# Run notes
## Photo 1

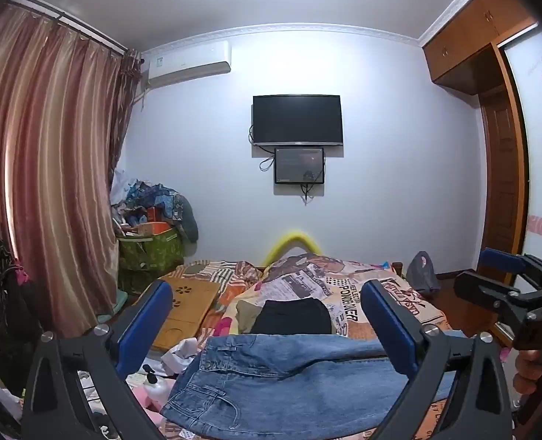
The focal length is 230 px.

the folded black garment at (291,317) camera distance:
0.67 meters
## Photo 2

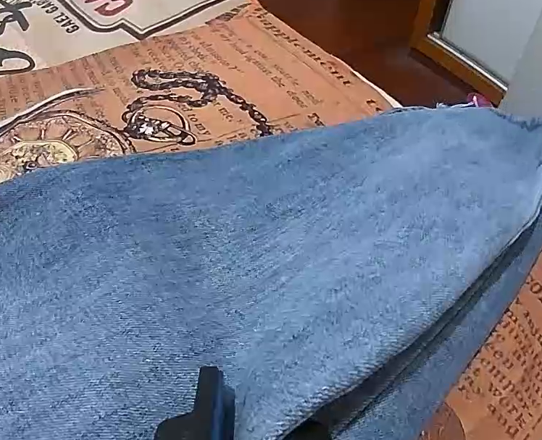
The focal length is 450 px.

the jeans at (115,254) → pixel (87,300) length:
0.02 meters
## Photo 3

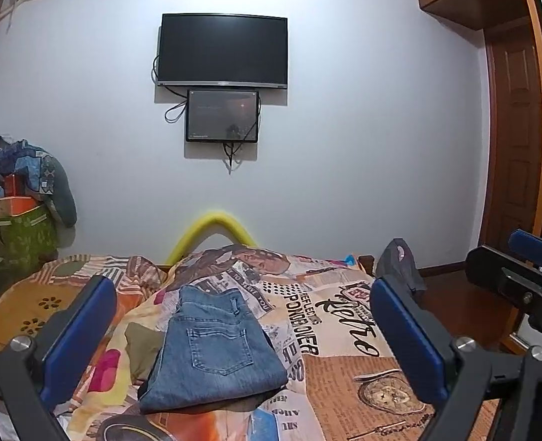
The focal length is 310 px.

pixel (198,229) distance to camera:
1.75 meters
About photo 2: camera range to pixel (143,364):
0.12 meters
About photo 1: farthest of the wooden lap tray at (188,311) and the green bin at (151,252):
the green bin
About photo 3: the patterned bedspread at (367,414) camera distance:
0.41 meters
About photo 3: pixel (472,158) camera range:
2.07 meters
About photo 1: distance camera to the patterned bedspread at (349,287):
0.92 meters
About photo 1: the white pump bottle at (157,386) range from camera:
0.41 meters
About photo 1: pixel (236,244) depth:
1.96 meters
